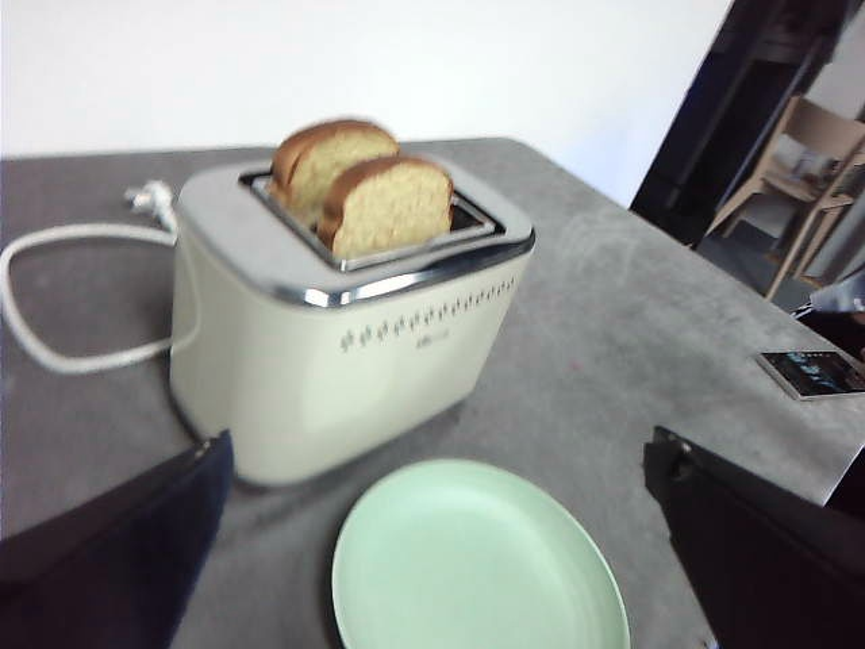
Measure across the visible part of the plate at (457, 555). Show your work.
Real size ≈ 18.9 cm
Opposite edges: (334, 554), (600, 554)
Apparent size = 600 - 334 = 266 px
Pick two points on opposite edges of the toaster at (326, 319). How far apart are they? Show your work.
Real size ≈ 24.4 cm
Opposite edges: (174, 325), (505, 314)
Apparent size = √((505 - 174)² + (325 - 314)²) = 331 px
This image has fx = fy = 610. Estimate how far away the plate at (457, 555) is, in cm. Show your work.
Depth = focal length × real size / apparent size = 610 × 18.9 / 266 = 43.3 cm
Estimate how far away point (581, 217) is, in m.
1.00
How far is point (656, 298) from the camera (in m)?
0.85
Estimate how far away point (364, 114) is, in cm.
97.3
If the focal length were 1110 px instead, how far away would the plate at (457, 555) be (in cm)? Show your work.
Depth = focal length × real size / apparent size = 1110 × 18.9 / 266 = 78.9 cm
